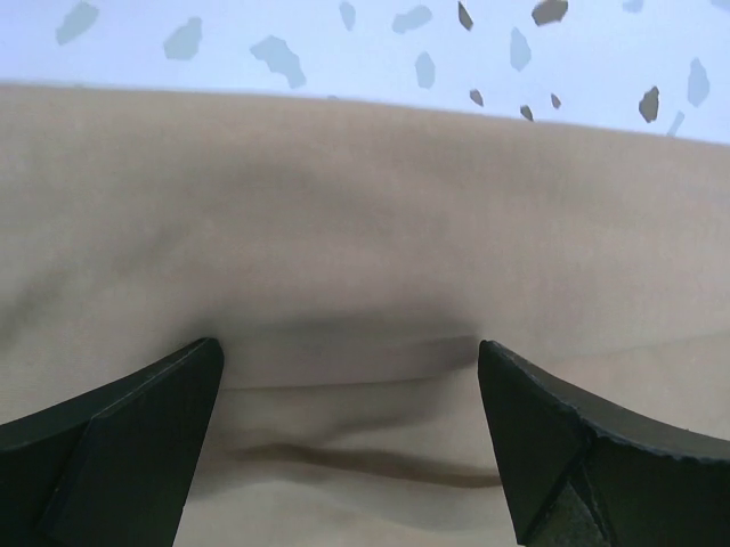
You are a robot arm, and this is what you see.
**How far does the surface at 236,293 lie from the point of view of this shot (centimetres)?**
14.9

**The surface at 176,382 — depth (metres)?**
0.114

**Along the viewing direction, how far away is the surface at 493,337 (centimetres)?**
16.7

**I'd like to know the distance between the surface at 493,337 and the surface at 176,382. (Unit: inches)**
4.3

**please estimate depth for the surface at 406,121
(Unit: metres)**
0.151

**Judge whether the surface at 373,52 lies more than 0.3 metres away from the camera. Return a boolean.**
False

